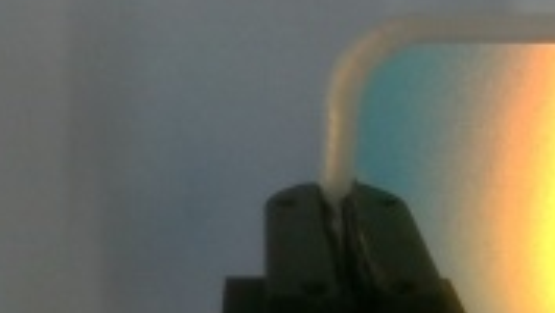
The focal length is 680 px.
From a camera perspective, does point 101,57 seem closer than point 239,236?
Yes

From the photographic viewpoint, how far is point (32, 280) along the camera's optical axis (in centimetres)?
14.2

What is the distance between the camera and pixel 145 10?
148 millimetres

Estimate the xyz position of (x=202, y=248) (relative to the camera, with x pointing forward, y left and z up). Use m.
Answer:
(0.162, 0.018, -0.022)

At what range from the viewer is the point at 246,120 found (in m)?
0.165

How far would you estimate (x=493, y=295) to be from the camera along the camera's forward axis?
0.103 metres

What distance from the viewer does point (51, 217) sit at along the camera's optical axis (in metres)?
0.142

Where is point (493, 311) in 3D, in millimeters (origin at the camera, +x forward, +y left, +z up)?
(104, -33, -24)

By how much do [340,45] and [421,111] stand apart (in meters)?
0.089

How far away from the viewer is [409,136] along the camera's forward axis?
0.300 ft

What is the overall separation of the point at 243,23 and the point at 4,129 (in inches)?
2.32

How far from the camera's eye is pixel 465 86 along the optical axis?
0.090m

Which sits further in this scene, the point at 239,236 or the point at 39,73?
the point at 239,236

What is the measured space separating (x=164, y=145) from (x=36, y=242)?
3.5 centimetres

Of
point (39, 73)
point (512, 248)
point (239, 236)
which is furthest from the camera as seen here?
point (239, 236)

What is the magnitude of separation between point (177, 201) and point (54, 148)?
0.101 ft

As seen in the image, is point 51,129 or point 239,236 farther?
point 239,236

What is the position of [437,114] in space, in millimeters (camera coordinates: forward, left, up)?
(91, -21, 5)

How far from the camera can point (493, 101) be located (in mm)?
91

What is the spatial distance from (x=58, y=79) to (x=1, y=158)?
1.9 centimetres

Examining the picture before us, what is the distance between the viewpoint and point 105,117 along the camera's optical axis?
0.146 m

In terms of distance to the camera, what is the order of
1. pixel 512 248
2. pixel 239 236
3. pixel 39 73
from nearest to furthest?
pixel 512 248 → pixel 39 73 → pixel 239 236
